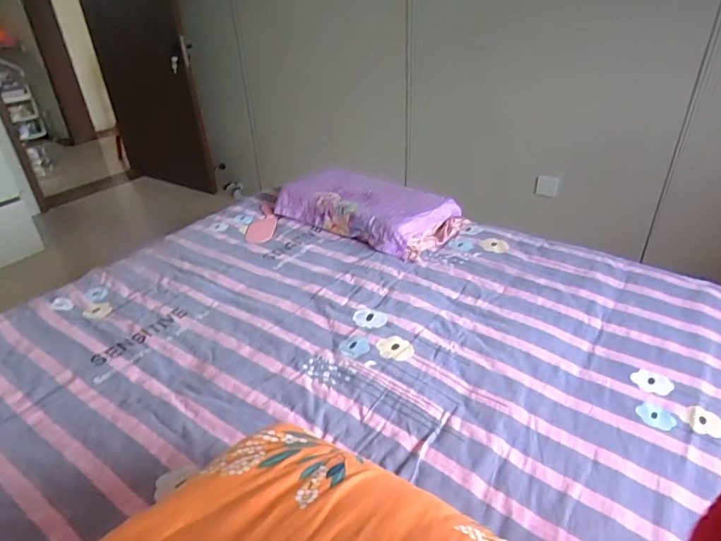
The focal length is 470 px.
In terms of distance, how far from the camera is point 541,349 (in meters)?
1.08

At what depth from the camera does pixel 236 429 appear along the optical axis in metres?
0.93

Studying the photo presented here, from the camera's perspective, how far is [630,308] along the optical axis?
1153 mm

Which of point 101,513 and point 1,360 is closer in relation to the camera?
point 101,513

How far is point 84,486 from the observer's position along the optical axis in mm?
849

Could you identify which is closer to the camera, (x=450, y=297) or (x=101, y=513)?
(x=101, y=513)

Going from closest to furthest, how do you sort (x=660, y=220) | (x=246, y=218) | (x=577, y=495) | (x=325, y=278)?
(x=577, y=495) → (x=325, y=278) → (x=246, y=218) → (x=660, y=220)

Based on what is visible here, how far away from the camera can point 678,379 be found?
965mm

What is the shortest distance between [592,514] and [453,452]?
23.8 centimetres

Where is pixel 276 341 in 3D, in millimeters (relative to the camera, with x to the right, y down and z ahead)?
(-205, 174, 1153)

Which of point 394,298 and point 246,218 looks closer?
point 394,298

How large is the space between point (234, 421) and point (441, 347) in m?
0.49

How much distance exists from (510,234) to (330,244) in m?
0.57

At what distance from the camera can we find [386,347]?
109.8 centimetres

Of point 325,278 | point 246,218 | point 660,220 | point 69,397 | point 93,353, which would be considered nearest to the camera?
point 69,397

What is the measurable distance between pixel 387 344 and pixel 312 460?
0.51 meters

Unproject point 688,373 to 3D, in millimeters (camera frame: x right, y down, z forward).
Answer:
(680, 214, 975)

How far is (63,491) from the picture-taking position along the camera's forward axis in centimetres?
83.9

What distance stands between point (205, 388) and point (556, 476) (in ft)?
2.33

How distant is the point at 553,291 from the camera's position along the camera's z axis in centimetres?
124.9

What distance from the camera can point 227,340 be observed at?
1157 millimetres

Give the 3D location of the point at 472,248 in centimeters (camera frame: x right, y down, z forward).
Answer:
(33.9, -6.5, 143.1)

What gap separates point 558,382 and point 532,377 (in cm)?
5.4
